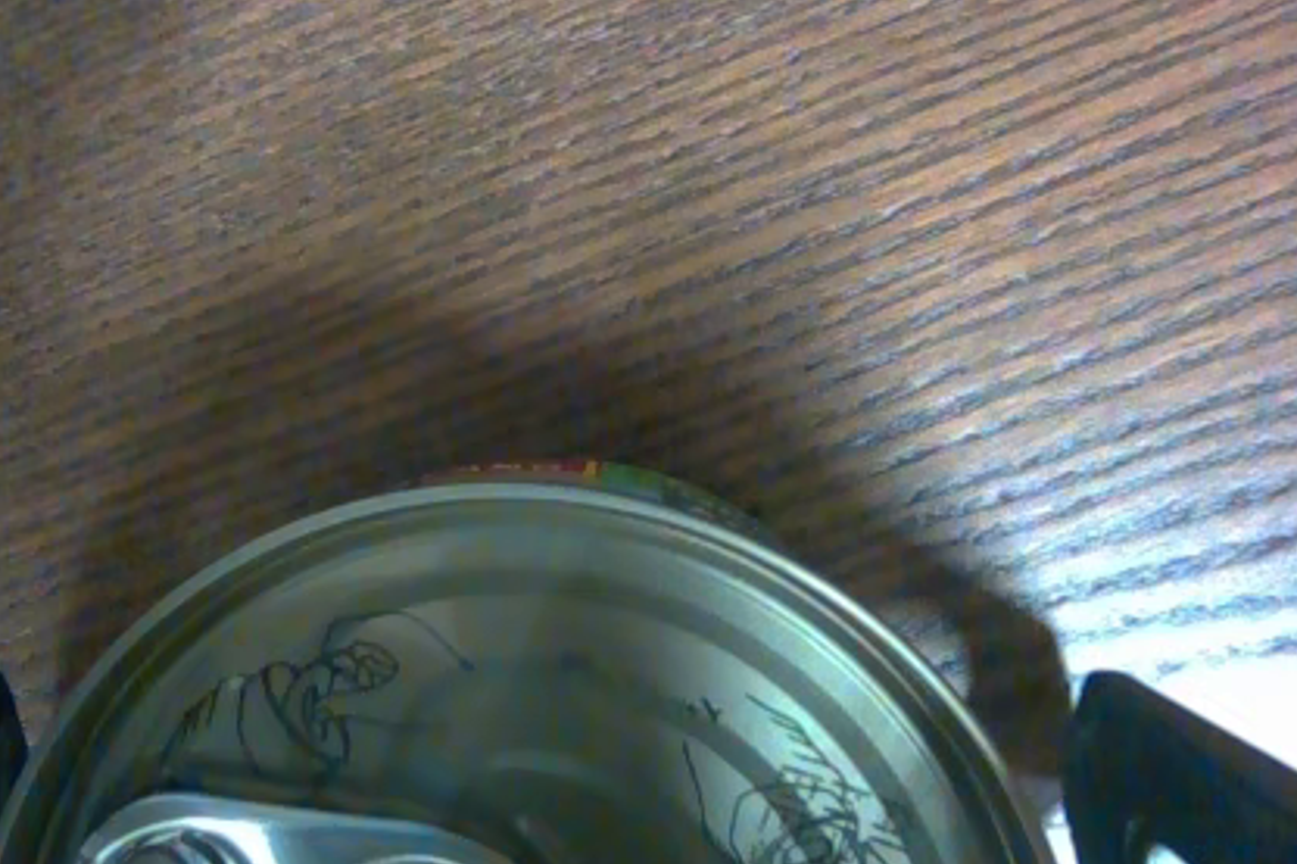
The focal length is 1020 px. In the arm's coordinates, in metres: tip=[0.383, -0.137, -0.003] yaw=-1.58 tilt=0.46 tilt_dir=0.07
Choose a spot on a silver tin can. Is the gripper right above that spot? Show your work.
Silver tin can: at (519, 653)
Where the gripper would land: (547, 727)
Error right in the image ≈ -0.001 m
Error up in the image ≈ 0.013 m
Image right, in the arm's axes = (cos(yaw), sin(yaw)) = (cos(-1.58), sin(-1.58)) = (-0.009, -1.000)
Image up, in the arm's axes = (-sin(yaw), cos(yaw)) = (1.000, -0.009)
Move = error right · image right + error up · image up = -0.001 · (-0.009, -1.000) + 0.013 · (1.000, -0.009) = (0.013, 0.001) m
Goal = tip + move = (0.383, -0.137) + (0.013, 0.001) = (0.396, -0.136) m
Distance to move = √(0.013² + 0.001²) = 0.013 m
Lined up (within 0.02 m)? 0.013 < 0.02, so yes
